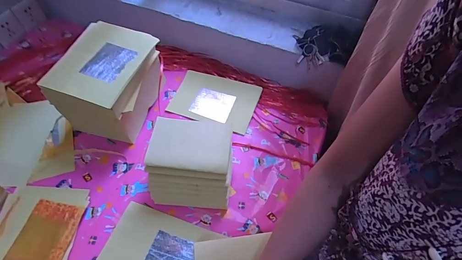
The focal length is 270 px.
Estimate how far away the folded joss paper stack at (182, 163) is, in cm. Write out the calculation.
Opposite edges: (187, 120), (187, 206)
Actual size ≈ 18.4 cm
Size in the image = 206 - 120 = 86 px
Distance = focal length × actual size / size in the image = 270 × 18.4 / 86 = 57.8 cm
